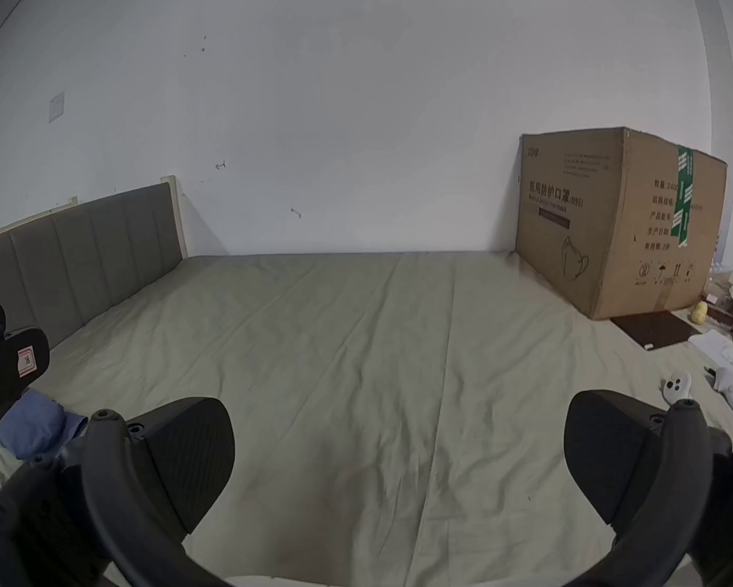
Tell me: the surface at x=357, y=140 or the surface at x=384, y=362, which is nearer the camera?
the surface at x=384, y=362
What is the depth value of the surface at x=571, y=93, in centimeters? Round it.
83 cm
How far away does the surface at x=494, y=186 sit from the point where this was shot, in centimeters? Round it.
107 cm
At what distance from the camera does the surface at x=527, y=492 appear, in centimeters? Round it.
29 cm
